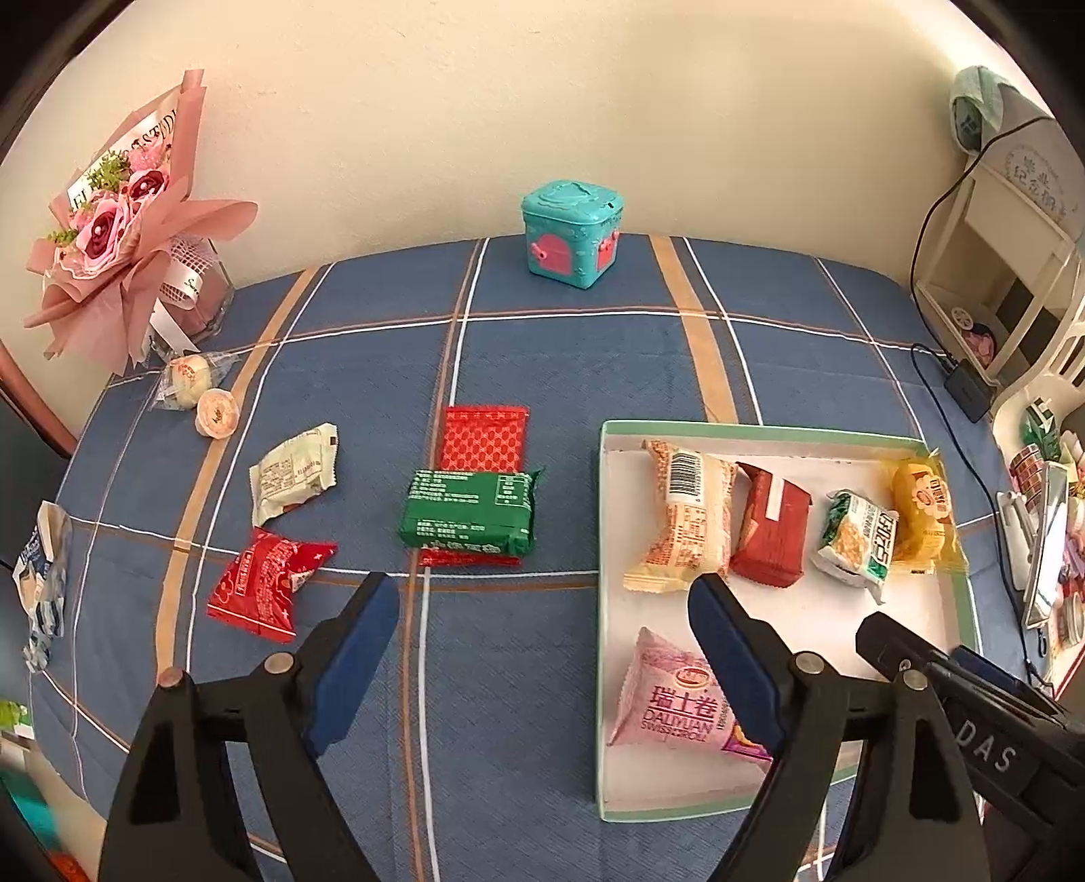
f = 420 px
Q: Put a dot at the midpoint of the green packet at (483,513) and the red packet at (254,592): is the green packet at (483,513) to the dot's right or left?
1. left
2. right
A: 2. right
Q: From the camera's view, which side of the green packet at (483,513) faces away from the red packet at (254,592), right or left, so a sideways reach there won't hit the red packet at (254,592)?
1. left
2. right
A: 2. right
